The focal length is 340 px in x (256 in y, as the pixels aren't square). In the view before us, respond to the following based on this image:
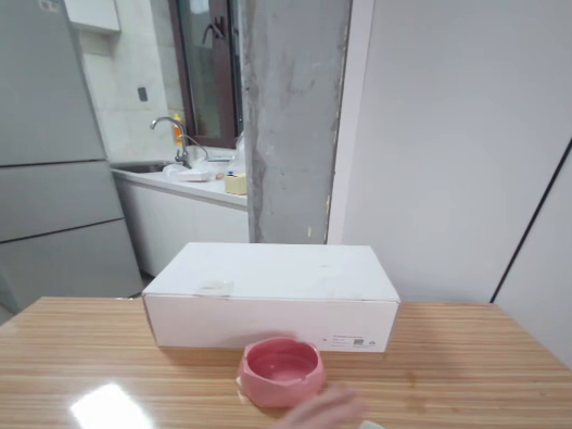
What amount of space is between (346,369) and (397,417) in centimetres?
9.9

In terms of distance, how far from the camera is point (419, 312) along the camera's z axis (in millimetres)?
572

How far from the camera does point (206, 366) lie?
0.44 meters

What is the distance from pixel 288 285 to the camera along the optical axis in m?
0.46

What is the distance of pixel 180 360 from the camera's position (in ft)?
1.47

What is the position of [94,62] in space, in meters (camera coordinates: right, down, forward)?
(-1.185, -1.207, 2.399)

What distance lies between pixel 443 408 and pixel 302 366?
0.18 m

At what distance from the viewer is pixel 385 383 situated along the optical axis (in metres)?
0.40

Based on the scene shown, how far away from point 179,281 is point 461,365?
1.418ft

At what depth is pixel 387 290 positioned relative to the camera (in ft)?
1.46

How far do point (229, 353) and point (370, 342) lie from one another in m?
0.21

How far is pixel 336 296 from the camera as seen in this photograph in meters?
0.43

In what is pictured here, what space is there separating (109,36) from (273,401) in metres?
2.65

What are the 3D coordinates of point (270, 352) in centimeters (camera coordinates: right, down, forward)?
(-2.0, 24.3, 41.3)

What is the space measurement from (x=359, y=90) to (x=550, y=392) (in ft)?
2.35

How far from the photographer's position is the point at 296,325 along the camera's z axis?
0.44 m

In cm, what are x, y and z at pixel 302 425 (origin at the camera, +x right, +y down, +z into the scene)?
(1.3, 21.6, 22.5)

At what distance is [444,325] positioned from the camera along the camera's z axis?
536 millimetres
